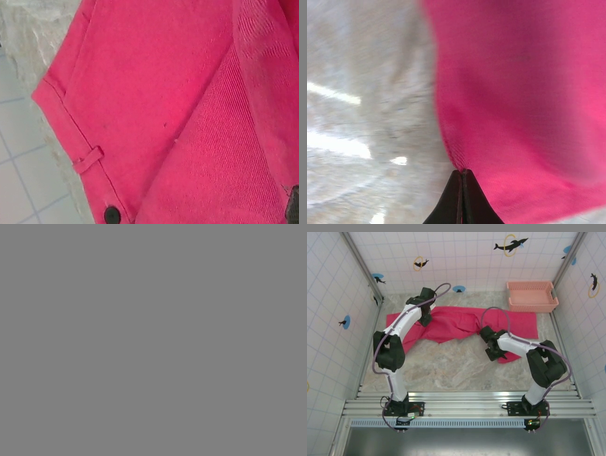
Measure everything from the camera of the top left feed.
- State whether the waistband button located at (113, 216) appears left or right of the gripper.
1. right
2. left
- 2. left
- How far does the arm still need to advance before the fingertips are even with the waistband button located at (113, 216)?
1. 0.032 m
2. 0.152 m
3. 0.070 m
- 2. 0.152 m
